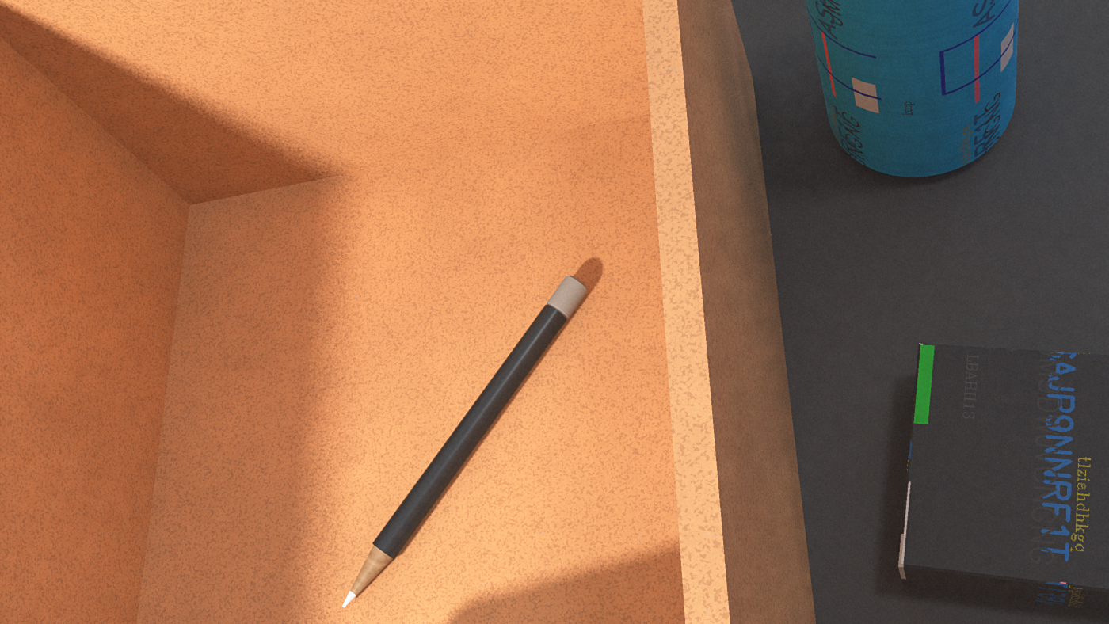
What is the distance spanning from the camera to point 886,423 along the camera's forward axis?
1.353 ft

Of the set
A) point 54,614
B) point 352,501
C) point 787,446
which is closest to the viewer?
point 787,446

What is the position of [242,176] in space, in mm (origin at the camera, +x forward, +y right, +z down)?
(526, -133, -58)

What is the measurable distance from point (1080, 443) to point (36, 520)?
0.340m

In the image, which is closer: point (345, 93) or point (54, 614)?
point (54, 614)

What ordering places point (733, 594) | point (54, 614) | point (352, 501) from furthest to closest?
1. point (352, 501)
2. point (54, 614)
3. point (733, 594)

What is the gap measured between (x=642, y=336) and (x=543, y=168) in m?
0.089

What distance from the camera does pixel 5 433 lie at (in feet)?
1.352

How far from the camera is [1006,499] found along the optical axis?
0.365 meters

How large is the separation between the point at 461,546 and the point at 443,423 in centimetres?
4.9

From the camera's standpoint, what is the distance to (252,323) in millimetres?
507

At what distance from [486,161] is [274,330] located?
11.1 centimetres

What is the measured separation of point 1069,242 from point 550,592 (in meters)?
0.214

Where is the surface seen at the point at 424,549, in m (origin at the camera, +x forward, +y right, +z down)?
(0.441, -0.046, 0.085)

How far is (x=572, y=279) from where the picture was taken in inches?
18.02

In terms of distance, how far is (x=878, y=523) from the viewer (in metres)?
0.399

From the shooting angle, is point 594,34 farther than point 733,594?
Yes

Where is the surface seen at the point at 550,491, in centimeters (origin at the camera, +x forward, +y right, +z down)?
(43.6, -0.2, 6.4)

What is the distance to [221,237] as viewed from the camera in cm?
53.2

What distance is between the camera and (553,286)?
0.471 m

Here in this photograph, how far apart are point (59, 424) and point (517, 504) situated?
6.55 inches

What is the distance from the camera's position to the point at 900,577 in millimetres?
390
